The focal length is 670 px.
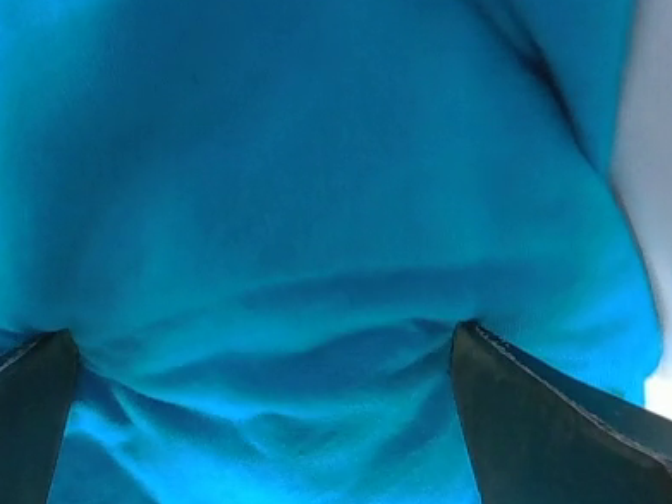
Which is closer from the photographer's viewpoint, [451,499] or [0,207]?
[0,207]

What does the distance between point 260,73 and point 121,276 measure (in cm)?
4.6

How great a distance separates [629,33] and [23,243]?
4.58 inches

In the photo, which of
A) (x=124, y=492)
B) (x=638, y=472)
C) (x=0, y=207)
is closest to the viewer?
(x=638, y=472)

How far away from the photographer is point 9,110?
10.7 centimetres

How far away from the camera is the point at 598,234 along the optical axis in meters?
0.148

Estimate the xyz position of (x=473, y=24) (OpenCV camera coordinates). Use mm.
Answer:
(24, -41, 124)

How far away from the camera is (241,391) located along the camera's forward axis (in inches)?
5.44

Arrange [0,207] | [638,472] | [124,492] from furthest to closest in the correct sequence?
[124,492], [0,207], [638,472]

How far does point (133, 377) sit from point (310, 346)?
0.037 m

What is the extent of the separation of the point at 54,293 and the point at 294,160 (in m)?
0.053

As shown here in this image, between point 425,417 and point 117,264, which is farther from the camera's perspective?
point 425,417

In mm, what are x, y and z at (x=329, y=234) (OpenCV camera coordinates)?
(-2, -3, 130)

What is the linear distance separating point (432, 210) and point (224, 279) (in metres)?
0.043

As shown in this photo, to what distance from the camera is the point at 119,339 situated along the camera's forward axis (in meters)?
0.131

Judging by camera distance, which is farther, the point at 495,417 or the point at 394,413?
the point at 394,413

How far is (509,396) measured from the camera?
0.391 feet

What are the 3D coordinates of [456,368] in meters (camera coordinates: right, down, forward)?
(0.026, 0.026, 0.150)

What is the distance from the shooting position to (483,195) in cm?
13.6

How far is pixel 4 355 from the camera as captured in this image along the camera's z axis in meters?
0.121

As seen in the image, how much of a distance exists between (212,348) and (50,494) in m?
0.052

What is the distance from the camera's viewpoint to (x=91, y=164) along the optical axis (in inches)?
4.55

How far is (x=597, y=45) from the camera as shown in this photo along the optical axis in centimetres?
12.7
